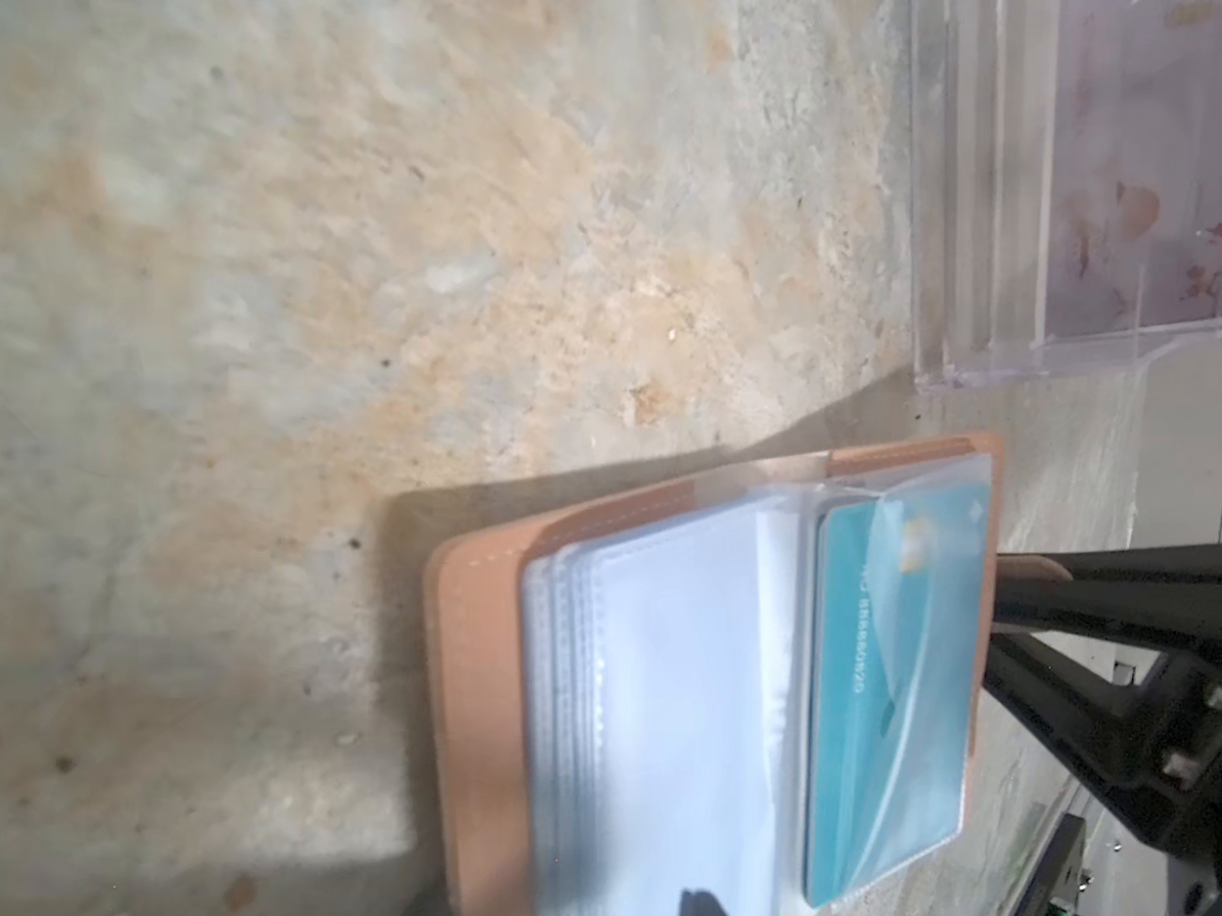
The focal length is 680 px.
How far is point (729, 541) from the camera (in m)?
0.10
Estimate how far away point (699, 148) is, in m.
0.11
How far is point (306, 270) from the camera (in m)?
0.07
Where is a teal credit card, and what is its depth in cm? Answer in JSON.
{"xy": [899, 551], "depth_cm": 13.0}
